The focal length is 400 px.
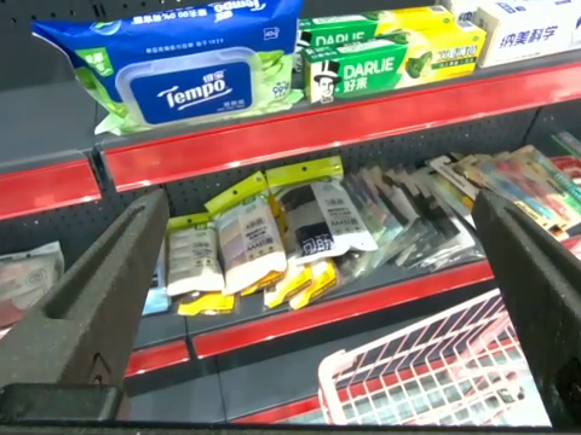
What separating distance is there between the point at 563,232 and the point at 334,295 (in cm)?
46.1

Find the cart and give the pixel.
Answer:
[433,375]

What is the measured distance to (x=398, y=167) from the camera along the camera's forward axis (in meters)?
0.817

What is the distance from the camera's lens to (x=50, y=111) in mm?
390

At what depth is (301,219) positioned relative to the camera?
680 millimetres

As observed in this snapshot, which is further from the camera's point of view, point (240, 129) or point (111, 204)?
point (111, 204)

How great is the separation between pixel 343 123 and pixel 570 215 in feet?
2.124

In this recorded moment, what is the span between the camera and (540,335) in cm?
9.4

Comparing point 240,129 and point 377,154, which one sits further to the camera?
point 377,154

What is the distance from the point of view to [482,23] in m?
0.390

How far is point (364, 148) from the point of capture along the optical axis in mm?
793

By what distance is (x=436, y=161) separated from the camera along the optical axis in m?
0.836

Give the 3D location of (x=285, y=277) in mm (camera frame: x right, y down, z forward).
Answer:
(-10, 100, 662)

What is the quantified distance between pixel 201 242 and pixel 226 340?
0.176 metres

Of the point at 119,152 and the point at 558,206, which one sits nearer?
the point at 119,152

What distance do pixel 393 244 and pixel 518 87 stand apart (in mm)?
342

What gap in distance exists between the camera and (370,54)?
35.0cm

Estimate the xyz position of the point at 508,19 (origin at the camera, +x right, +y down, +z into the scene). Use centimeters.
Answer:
(20.5, -18.6, 37.5)
